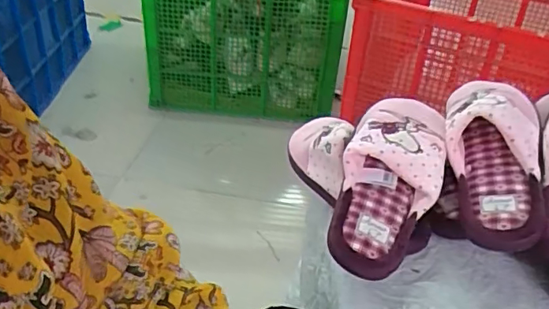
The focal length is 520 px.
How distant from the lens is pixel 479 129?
604 millimetres

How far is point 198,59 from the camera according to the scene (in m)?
1.614

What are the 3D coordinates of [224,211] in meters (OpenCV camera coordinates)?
(-0.138, 0.157, 1.426)

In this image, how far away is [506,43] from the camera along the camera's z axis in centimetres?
115.2

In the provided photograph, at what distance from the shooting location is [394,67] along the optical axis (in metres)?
1.409

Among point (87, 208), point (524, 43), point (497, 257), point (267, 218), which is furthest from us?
point (267, 218)

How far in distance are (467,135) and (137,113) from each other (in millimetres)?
1435

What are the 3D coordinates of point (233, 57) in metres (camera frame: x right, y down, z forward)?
(-0.126, -0.302, 1.602)

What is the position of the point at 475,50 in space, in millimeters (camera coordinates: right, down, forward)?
(477, -249, 1241)

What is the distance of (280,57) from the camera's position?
5.236ft

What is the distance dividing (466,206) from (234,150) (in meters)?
1.032

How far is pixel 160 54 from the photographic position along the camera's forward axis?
1.601 m

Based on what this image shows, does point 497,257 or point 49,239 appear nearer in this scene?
point 49,239

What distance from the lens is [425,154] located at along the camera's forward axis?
54.4 centimetres

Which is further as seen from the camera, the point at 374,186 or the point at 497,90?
the point at 497,90

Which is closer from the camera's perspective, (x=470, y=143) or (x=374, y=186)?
(x=374, y=186)

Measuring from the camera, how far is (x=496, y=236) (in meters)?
0.503

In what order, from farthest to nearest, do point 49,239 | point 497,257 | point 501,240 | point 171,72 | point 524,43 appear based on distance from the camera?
point 171,72
point 524,43
point 497,257
point 501,240
point 49,239

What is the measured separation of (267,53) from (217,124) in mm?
272

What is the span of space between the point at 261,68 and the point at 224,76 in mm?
123

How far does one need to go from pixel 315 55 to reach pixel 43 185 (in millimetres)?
1412

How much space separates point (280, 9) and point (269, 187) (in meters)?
0.526

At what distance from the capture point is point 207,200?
1453mm
